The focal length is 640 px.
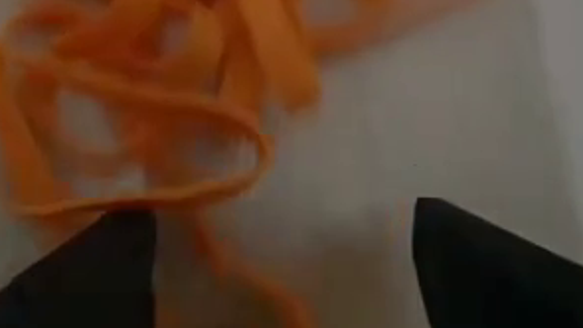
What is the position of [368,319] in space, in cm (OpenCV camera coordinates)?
(1.2, 2.5, 10.6)

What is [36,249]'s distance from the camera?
3.58 inches

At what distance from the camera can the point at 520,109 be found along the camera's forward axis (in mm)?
117

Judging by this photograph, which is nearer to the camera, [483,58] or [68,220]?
[68,220]

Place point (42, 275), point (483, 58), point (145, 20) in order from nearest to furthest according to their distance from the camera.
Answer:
1. point (42, 275)
2. point (145, 20)
3. point (483, 58)

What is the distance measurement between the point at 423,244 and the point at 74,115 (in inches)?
2.31

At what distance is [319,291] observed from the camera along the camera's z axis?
104mm

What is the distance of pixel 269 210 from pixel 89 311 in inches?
1.44

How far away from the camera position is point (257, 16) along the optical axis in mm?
98

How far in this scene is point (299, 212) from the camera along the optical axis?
0.104 meters

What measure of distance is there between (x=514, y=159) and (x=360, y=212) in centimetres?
3.0

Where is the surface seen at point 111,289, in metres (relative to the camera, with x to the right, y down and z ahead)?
(-0.023, 0.016, 0.080)

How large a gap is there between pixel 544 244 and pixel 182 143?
65 millimetres

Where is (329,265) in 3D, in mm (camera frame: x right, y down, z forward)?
(6, 16, 105)

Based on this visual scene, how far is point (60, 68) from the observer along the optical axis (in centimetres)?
9.3

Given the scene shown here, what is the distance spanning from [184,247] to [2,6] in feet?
0.152

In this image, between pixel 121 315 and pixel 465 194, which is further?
pixel 465 194

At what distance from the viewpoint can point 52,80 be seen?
9.3 centimetres

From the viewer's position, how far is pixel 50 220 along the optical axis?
9.2cm

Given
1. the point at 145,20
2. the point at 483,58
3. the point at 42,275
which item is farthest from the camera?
the point at 483,58

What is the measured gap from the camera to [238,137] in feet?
0.332

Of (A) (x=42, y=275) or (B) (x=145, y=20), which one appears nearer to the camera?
(A) (x=42, y=275)

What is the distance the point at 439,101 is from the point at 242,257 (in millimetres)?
43
